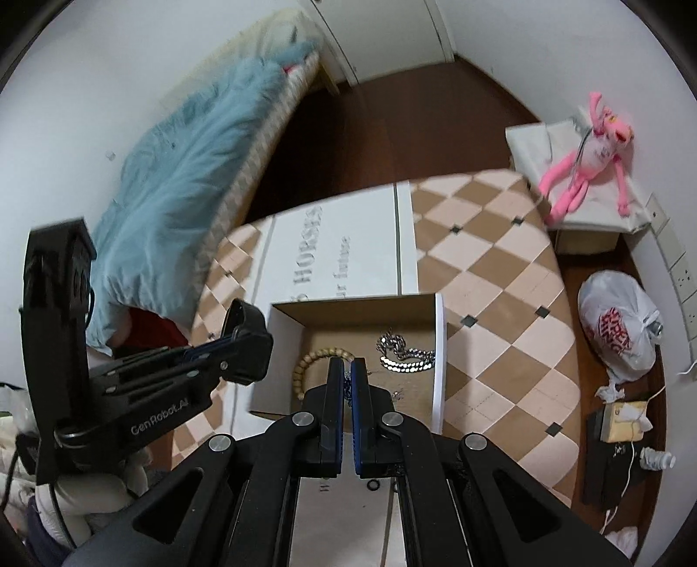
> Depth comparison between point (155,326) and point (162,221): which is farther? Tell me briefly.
Point (155,326) is the farther one.
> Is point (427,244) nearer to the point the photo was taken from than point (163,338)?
Yes.
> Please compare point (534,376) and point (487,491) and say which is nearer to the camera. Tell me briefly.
That's point (487,491).
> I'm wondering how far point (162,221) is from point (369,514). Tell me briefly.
I get 61.0 centimetres.
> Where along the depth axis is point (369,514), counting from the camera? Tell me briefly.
The camera is 20.8 centimetres from point (369,514).
